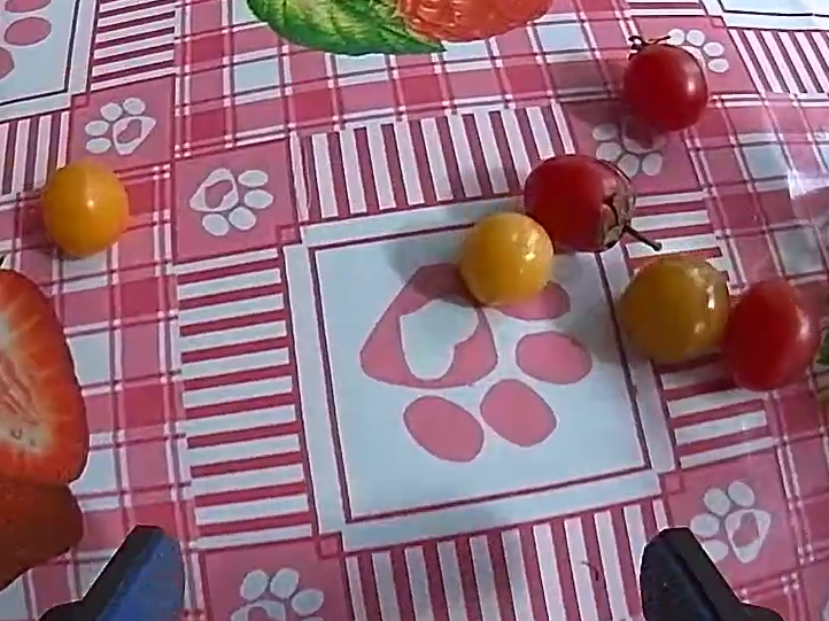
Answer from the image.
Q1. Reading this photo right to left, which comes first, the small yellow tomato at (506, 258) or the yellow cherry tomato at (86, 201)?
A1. the small yellow tomato

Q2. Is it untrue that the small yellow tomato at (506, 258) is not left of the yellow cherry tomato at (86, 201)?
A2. no

